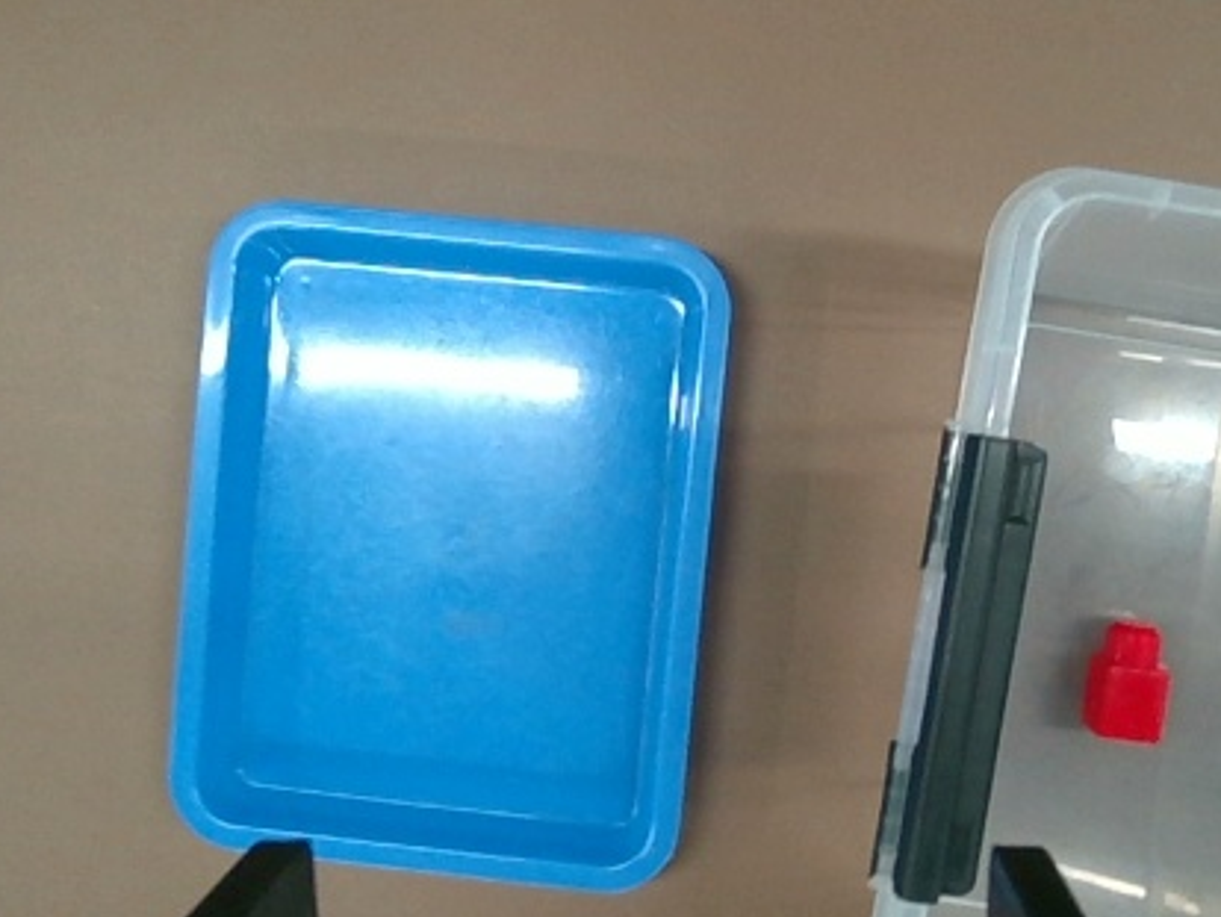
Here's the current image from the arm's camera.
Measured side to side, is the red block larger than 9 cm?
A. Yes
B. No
B.
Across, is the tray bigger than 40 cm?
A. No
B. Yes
A.
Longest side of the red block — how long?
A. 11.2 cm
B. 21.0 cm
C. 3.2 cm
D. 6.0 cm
D.
